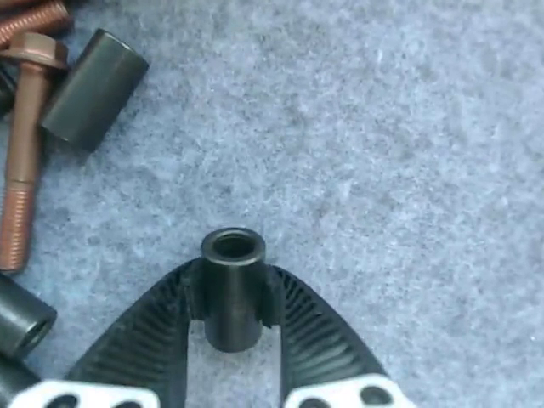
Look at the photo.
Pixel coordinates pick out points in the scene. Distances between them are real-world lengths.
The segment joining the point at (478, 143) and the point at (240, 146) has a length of 8.0 cm.
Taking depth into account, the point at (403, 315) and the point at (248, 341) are 5.3 cm apart.
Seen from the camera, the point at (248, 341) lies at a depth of 11.6 cm.
